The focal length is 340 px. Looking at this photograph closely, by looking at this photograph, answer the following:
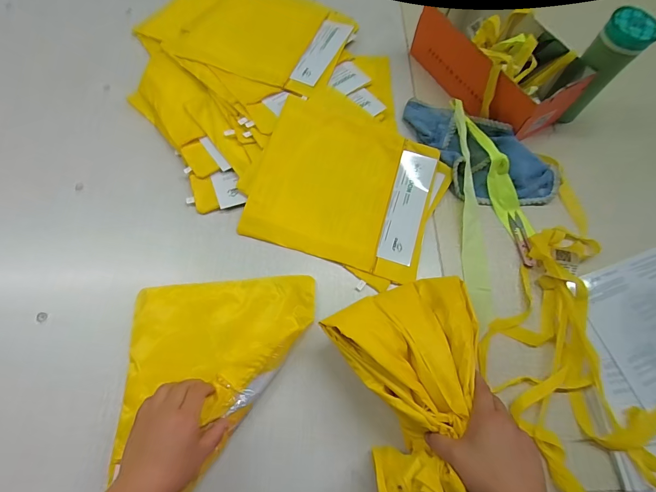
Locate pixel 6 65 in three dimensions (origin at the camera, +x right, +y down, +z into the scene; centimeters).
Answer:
(-63.3, -35.6, 67.7)

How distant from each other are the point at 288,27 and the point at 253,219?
1.488 feet

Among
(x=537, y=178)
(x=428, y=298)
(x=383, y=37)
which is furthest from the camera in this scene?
(x=383, y=37)

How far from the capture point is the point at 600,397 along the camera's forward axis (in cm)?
49.2

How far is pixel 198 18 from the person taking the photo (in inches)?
29.11

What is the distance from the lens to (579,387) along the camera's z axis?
1.622 ft

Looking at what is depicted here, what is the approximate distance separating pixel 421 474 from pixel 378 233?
336mm

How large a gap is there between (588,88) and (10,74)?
1.088 m

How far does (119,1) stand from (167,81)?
30.1 cm

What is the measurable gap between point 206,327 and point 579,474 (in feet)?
1.871

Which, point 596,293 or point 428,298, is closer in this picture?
point 428,298

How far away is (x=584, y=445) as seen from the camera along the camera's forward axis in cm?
48.6

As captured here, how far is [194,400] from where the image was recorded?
394mm

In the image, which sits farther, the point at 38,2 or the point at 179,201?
the point at 38,2

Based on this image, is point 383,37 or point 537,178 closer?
point 537,178

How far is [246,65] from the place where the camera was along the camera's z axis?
2.219ft

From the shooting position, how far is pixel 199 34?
2.349 ft

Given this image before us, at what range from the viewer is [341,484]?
0.443 m

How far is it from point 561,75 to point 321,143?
0.457 meters

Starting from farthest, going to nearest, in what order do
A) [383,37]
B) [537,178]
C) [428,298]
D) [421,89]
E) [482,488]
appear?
1. [383,37]
2. [421,89]
3. [537,178]
4. [428,298]
5. [482,488]

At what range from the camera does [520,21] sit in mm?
647

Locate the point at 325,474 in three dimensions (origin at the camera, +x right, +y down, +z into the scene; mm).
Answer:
(-4, 298, 446)

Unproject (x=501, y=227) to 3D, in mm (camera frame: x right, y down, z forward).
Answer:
(300, -33, 591)
